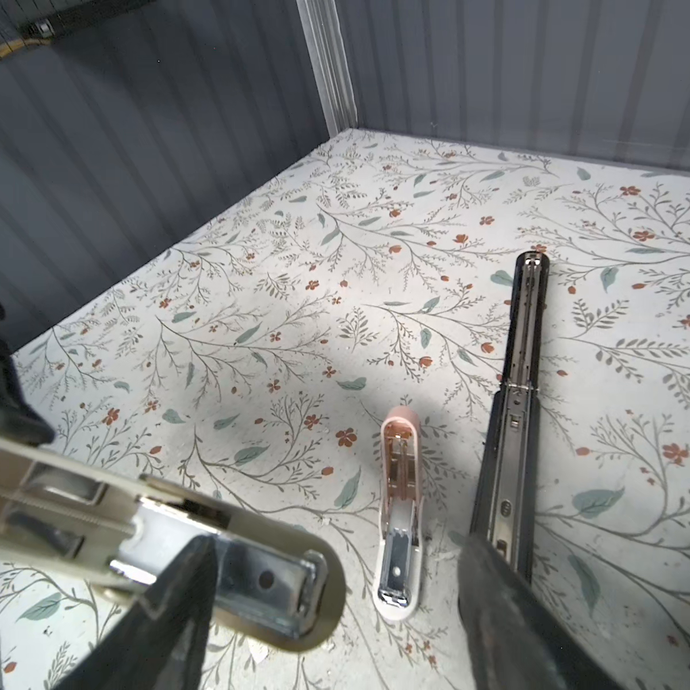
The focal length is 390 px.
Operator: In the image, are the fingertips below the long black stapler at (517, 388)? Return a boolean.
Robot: True.
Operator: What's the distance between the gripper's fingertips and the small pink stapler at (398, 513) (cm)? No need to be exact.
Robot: The small pink stapler at (398, 513) is 16 cm away.
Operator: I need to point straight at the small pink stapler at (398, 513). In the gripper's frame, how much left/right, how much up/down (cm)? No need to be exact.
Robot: In gripper coordinates, pointing the fingers straight at the small pink stapler at (398, 513) calls for a shift of 4 cm right and 12 cm down.
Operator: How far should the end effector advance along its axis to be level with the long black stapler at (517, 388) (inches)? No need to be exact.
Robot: Estimated 6 in.
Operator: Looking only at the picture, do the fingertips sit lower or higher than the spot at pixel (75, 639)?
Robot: In the picture, the fingertips appear higher than the spot at pixel (75, 639).
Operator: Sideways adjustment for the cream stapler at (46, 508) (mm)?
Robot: Maybe 68 mm left.
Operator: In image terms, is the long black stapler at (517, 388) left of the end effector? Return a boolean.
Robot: False
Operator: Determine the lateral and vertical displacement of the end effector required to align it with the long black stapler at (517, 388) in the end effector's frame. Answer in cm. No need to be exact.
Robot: The alignment correction needed for the long black stapler at (517, 388) in the tool frame is 13 cm right and 7 cm down.
